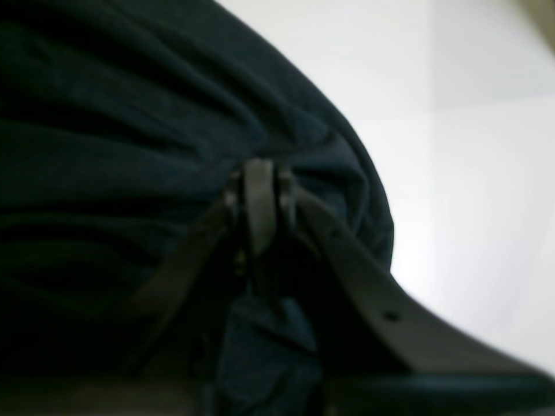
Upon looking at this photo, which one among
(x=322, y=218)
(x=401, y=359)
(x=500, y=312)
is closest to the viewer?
(x=401, y=359)

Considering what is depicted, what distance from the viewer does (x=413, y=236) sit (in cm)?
21.9

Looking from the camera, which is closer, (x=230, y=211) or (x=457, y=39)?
(x=230, y=211)

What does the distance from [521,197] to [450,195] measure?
71mm

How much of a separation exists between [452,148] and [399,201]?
0.234ft

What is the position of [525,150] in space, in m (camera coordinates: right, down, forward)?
(0.209, -0.049, 0.270)

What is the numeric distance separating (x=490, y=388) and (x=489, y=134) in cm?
28.1

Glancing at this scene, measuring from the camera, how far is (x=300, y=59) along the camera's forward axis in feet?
0.74

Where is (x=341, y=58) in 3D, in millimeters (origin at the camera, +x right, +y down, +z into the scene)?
(48, -111, 236)

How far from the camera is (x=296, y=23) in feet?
0.76

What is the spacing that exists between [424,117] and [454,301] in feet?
0.45

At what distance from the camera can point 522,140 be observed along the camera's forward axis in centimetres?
27.3

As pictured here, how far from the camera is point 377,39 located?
0.825 ft

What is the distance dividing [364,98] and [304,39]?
0.06m

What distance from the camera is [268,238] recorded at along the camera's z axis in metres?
0.10

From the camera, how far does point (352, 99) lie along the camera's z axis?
23.0 cm

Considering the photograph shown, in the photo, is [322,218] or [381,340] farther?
[322,218]

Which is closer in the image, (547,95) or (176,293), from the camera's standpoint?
(176,293)

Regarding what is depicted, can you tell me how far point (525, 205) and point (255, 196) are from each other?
26.0 cm

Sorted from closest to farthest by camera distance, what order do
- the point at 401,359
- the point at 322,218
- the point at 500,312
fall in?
the point at 401,359 < the point at 322,218 < the point at 500,312

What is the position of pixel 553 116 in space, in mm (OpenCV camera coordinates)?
(252, -84, 292)

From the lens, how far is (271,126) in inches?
6.80

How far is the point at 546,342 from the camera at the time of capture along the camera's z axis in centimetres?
23.2
